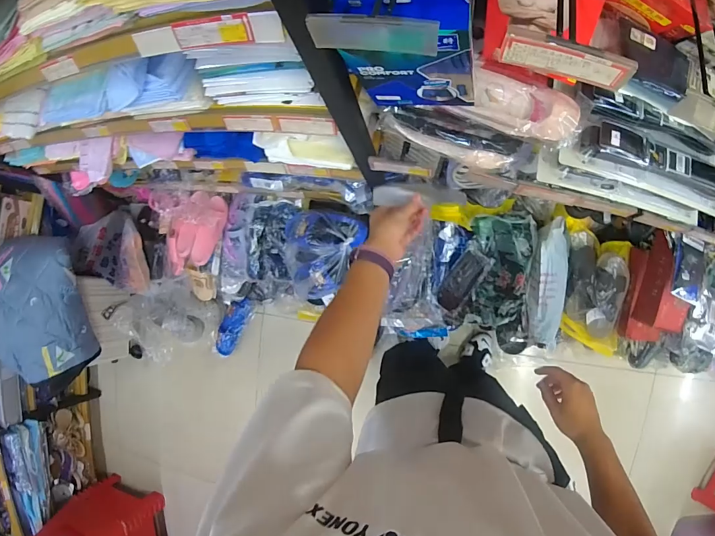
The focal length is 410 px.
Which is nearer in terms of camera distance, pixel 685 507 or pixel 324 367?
pixel 324 367

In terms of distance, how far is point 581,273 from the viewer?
982 mm

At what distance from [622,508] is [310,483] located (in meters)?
0.376

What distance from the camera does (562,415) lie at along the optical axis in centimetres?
48.9

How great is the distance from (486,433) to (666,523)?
1858mm

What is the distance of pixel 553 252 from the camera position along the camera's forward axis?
3.066 ft

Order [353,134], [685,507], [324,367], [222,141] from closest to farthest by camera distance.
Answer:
[324,367]
[353,134]
[222,141]
[685,507]

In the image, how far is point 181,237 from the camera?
1.361 m

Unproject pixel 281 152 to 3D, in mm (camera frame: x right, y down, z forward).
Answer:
(-148, -217, 733)

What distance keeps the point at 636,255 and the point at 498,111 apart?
73.4cm

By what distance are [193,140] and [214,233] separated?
0.575 m

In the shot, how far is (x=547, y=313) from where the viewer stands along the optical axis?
97.7cm

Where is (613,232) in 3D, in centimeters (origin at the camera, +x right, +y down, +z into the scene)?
(74.0, -12.4, 101.7)

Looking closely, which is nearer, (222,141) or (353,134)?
(353,134)

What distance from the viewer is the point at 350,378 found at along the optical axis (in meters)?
0.455

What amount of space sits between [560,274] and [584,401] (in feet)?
1.806

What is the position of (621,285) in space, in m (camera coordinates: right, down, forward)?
(0.702, 0.032, 0.923)

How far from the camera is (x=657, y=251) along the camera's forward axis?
0.842 metres

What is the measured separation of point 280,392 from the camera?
38.2 cm

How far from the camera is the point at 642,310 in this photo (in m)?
0.878

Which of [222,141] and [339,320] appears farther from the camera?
[222,141]

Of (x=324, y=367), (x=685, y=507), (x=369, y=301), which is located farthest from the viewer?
(x=685, y=507)

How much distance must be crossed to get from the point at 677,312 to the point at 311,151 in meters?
0.956
